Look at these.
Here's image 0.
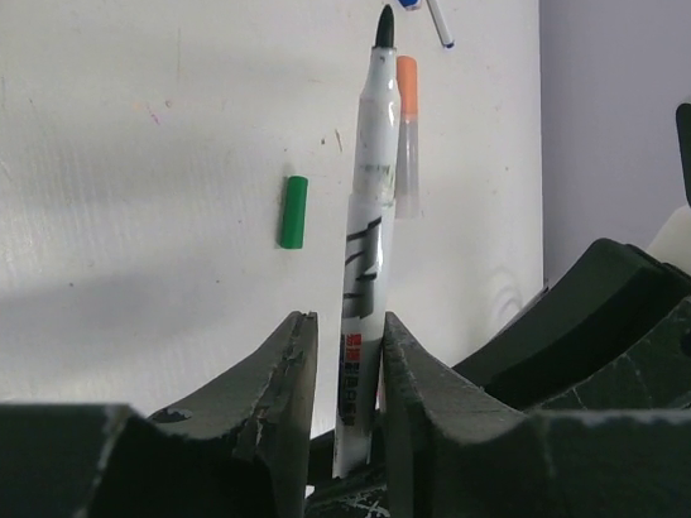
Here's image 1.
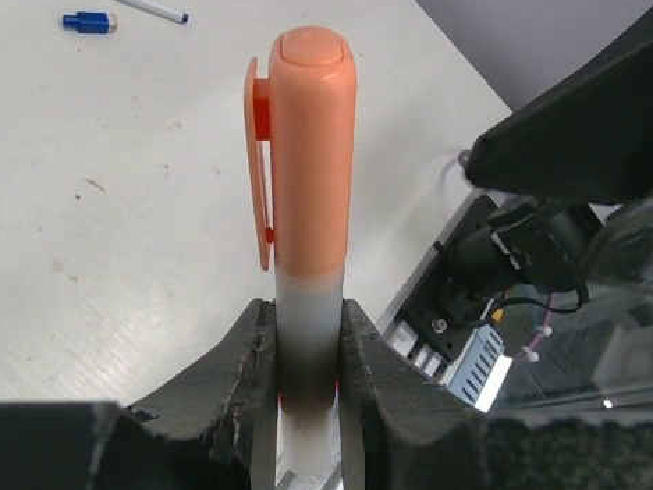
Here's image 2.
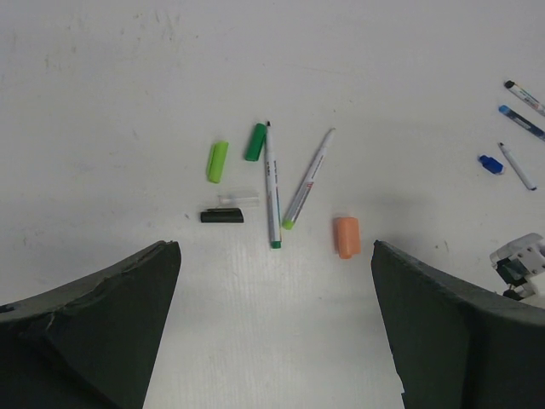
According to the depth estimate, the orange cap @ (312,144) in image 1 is 8.7cm from the camera.
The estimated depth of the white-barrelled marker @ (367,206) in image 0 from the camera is 10.3cm.
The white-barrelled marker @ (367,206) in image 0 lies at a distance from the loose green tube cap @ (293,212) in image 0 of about 18.1cm.
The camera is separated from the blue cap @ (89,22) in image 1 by 42.3cm.
